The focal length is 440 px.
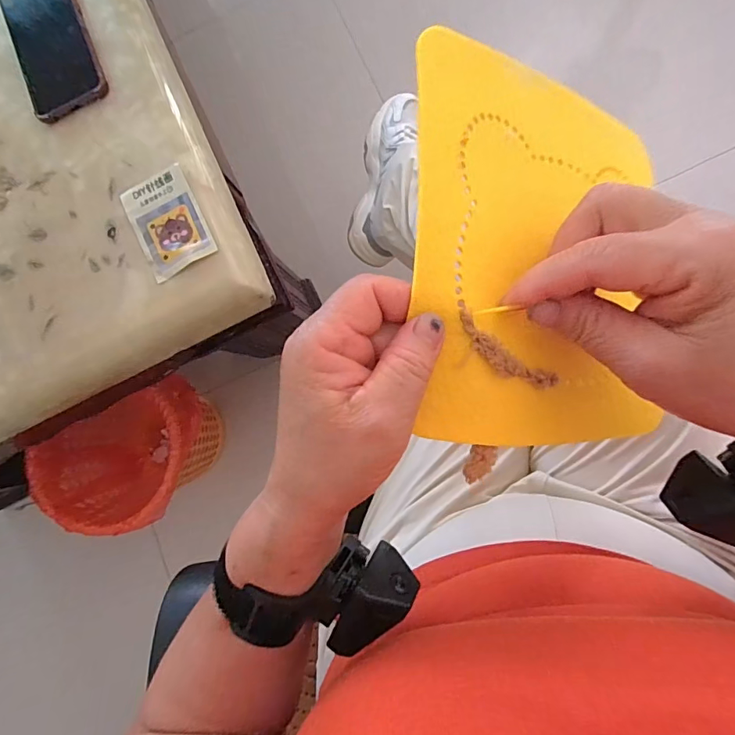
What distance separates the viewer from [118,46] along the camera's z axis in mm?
434

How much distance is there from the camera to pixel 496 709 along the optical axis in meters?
0.17

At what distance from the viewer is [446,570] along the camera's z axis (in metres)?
0.30

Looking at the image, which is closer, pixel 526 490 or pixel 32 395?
pixel 526 490

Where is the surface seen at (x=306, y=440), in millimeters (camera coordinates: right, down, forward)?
(-24, 29, 177)

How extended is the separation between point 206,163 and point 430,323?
364mm

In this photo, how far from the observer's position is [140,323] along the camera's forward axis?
1.335 ft

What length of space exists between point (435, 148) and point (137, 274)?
334mm

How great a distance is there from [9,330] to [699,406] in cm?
53.8

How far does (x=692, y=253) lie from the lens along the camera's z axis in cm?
14.6

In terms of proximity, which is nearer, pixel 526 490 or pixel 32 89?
pixel 526 490

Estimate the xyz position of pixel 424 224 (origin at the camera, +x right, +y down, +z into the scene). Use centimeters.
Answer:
(2.4, -6.0, 18.0)

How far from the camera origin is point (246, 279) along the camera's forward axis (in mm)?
409

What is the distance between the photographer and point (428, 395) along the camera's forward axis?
0.661 feet

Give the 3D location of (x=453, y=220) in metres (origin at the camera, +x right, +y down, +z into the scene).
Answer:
(0.037, -0.063, 0.184)

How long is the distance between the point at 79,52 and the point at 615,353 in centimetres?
55.7

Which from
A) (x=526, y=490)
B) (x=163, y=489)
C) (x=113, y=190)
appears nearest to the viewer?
(x=526, y=490)

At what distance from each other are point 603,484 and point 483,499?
0.09 metres

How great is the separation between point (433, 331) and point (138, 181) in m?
0.38

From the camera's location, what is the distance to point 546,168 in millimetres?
220

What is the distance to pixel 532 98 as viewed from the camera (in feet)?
0.71

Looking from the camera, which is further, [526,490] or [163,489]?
[163,489]

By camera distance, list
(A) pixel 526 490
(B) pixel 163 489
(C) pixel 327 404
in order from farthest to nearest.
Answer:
(B) pixel 163 489
(A) pixel 526 490
(C) pixel 327 404
